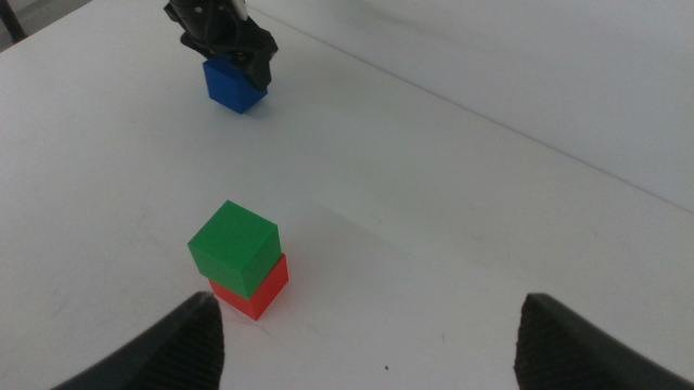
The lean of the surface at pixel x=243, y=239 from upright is 88°.
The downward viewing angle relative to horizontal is 53°.
